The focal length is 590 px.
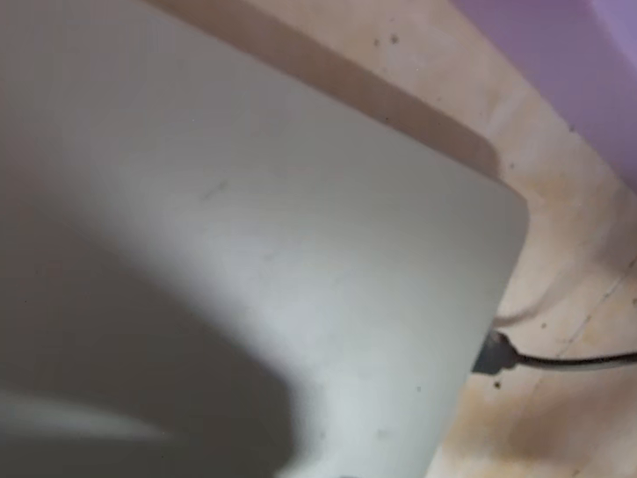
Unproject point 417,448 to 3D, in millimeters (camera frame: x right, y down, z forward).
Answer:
(21, 40, 128)

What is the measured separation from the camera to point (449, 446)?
0.506 ft

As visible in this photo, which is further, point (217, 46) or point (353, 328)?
point (353, 328)

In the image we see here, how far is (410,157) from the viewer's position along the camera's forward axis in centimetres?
9.7

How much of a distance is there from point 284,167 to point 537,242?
85 mm

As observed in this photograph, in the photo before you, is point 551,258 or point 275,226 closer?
point 275,226

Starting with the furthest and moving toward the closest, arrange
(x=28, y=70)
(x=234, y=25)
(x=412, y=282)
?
(x=412, y=282), (x=234, y=25), (x=28, y=70)

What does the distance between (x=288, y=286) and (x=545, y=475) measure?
132 mm

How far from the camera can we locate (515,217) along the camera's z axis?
0.118 m

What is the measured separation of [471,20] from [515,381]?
93 millimetres

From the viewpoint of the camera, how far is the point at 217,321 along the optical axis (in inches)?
3.52

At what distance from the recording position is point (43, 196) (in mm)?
70

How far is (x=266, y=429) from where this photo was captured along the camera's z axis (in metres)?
0.103

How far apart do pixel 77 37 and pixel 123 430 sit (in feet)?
0.171

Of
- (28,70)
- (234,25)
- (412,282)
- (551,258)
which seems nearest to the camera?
(28,70)

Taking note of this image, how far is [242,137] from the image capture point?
0.080 metres

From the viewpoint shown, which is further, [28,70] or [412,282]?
[412,282]

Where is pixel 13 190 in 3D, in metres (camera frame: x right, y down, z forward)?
(-0.035, -0.006, 0.068)

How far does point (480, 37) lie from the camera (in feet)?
0.370

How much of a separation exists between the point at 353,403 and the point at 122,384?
45 mm

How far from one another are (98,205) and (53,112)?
0.040ft

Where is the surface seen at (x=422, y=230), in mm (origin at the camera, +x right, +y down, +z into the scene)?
(18, -2, 105)

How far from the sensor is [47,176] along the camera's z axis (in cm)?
6.9
